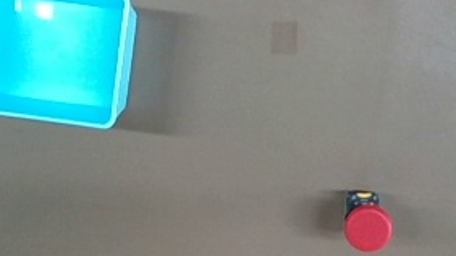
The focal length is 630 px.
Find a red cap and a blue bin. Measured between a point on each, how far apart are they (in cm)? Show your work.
Red cap: at (367, 227), depth ≈ 50.9 cm
Blue bin: at (29, 49), depth ≈ 55.8 cm
Difference in the image plane ≈ 33.1 cm
Depth difference = 55.8 − 50.9 = 4.9 cm
Total distance = √(difference in the image plane² + depth difference²) = √(33.1² + 4.9²) = 33.5 cm
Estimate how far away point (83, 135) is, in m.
0.566
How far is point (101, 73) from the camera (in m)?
0.563
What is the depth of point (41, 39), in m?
0.558
